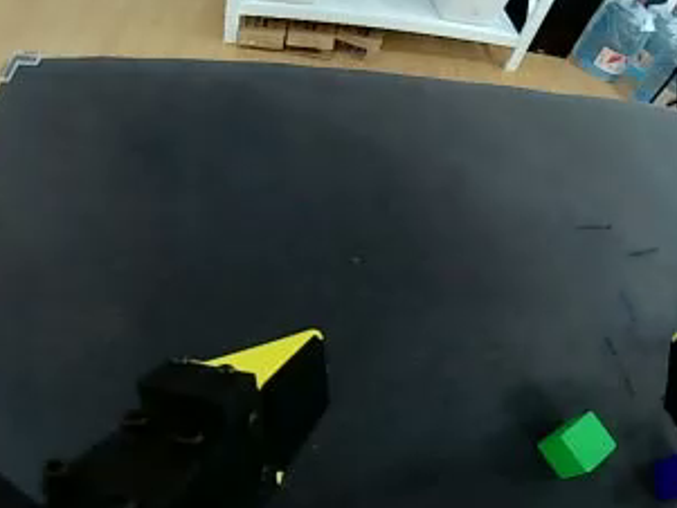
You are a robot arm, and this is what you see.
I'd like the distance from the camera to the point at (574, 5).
60.3 inches
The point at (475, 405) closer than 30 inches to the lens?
yep
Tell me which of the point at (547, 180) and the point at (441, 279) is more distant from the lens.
the point at (547, 180)
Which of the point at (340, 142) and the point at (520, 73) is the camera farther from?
the point at (520, 73)
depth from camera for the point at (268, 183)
13.5 inches
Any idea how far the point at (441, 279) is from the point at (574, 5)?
70.4 inches
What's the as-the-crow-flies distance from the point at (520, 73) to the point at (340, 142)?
63.4 inches
